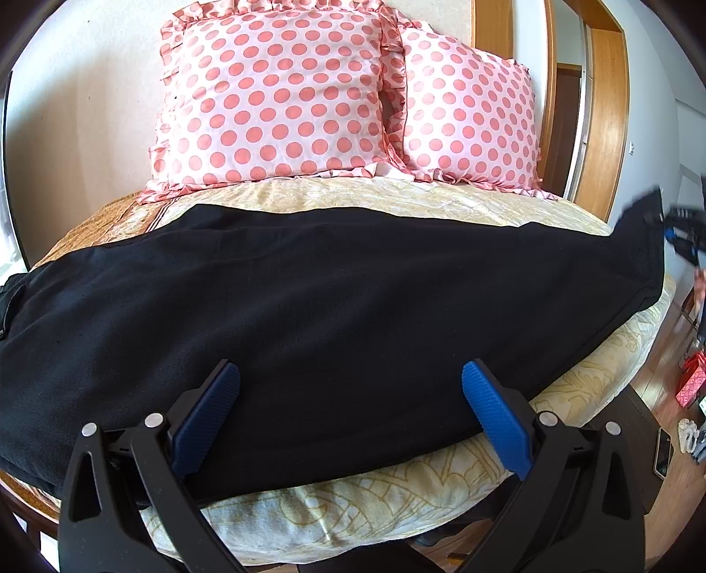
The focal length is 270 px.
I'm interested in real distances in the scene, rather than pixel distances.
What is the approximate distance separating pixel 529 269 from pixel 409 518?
0.652ft

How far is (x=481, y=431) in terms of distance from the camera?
0.093 m

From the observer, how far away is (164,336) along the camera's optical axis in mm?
114

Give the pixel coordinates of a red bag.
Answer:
[691,384]

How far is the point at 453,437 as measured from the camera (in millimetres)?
90

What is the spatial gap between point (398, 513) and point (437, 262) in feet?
0.508

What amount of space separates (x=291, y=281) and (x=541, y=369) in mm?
152

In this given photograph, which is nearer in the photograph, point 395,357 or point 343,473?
point 343,473

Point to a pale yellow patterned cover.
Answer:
(353,507)

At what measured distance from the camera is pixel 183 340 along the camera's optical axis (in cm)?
11.5

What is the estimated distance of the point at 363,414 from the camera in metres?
0.098

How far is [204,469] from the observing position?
0.229 feet

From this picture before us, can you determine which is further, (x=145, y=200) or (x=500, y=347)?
(x=145, y=200)

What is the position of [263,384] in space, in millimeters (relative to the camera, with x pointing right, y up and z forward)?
(-37, -40, 104)

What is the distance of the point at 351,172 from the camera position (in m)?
0.441

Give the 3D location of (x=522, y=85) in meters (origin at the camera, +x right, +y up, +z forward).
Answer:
(0.419, 0.500, 0.424)

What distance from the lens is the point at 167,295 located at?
0.437 ft

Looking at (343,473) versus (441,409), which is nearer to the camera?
(343,473)

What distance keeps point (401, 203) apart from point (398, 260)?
0.604ft
